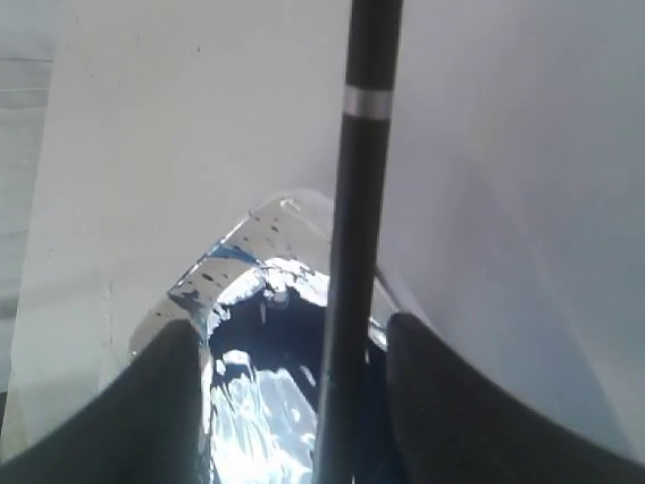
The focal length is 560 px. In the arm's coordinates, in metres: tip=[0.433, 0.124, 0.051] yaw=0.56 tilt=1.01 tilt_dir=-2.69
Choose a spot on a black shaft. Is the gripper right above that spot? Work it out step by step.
Black shaft: at (343, 393)
Going straight down, the gripper lands at: (339, 351)
Gap right in the picture ≈ 0.003 m
Gap up in the picture ≈ -0.009 m
Picture right, in the arm's axes = (cos(yaw), sin(yaw)) = (cos(0.56), sin(0.56)) = (0.847, 0.531)
Picture up, in the arm's axes = (-sin(yaw), cos(yaw)) = (-0.531, 0.847)
Move = gap right × picture right + gap up × picture up = 0.003 × (0.847, 0.531) + (-0.009) × (-0.531, 0.847) = (0.007, -0.006) m
Target = tip + move = (0.433, 0.124) + (0.007, -0.006) = (0.440, 0.118) m
Distance to move = √(0.007² + (-0.006)²) = 0.009 m
Lined up (within 0.02 m)? 0.009 < 0.02, so yes
